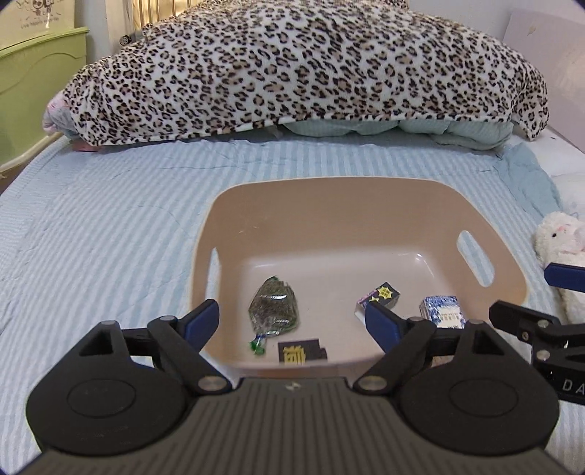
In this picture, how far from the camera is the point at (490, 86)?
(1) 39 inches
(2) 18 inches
2

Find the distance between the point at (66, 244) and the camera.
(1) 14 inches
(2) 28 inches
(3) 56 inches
1

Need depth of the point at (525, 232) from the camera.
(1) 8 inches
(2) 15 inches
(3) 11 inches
2

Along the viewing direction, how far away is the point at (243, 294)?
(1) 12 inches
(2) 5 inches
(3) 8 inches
1

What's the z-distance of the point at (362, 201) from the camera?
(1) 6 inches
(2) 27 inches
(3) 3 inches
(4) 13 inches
4

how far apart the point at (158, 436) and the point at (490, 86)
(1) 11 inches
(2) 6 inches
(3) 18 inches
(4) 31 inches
4

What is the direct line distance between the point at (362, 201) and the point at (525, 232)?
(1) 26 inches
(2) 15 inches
2

